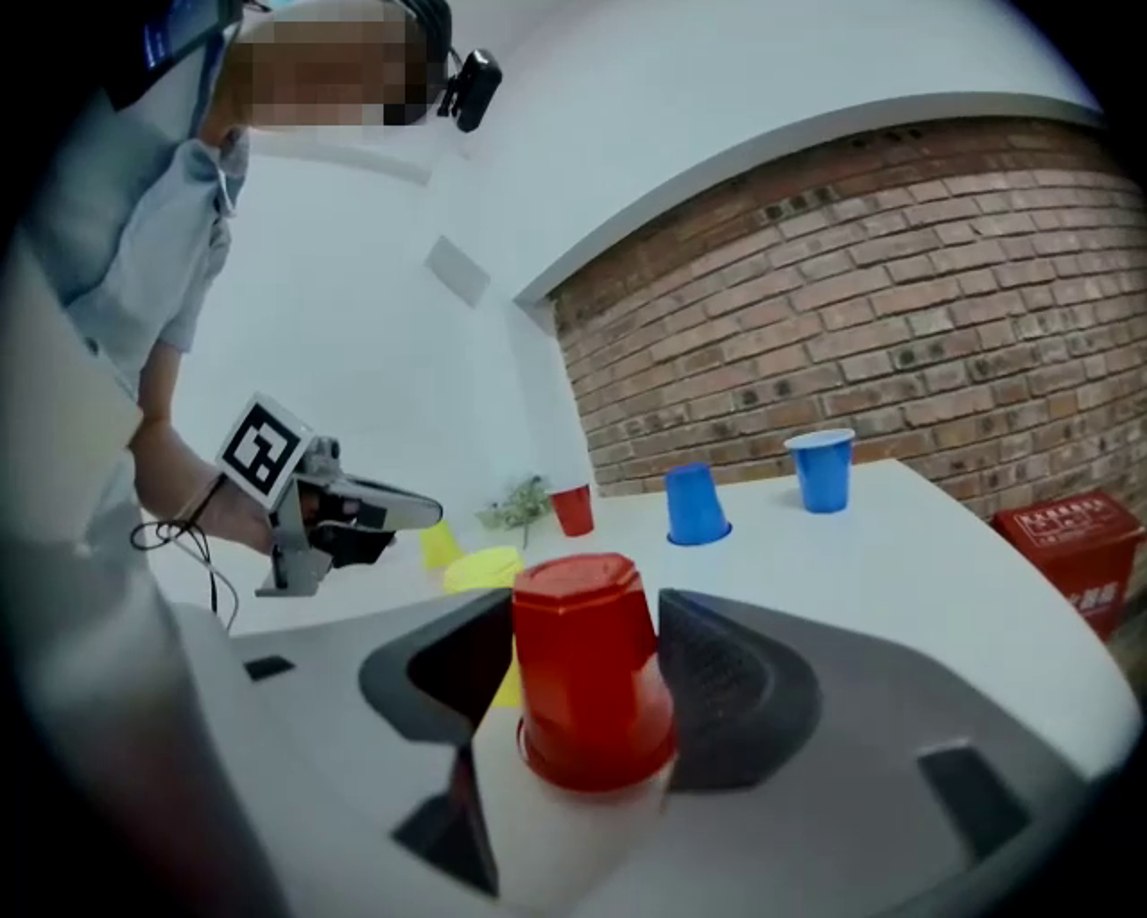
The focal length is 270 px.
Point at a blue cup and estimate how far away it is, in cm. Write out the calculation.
Location: (699, 520)
Opposite edges: (669, 507), (719, 503)
Apparent size = sqrt((719 - 669)^2 + (507 - 503)^2) = 50 px
Real size: about 5.1 cm
Depth = focal length * real size / apparent size = 270 * 5.1 / 50 = 27.5 cm
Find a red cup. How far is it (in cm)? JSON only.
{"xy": [595, 696], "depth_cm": 7.2}
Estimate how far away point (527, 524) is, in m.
0.546
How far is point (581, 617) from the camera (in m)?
0.076
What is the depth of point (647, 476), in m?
0.768
